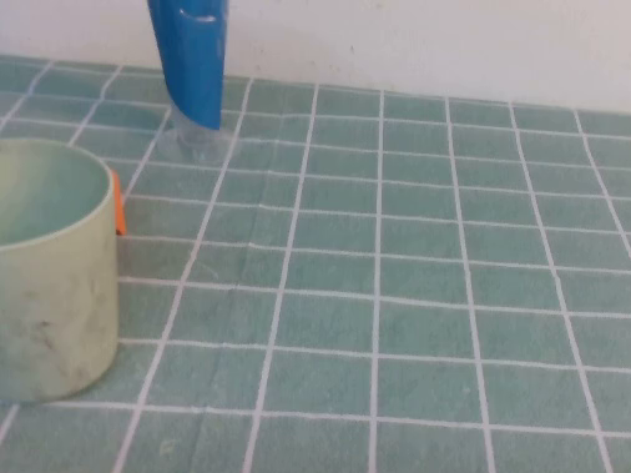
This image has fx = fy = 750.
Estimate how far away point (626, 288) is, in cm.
41.1
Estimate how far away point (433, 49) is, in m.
0.558
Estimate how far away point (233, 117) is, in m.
0.523
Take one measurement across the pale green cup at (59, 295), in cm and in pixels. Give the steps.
Physical size ~ 10.3 cm
Edges: (59, 144), (59, 397)
Size in the image = 397 - 144 = 253 px
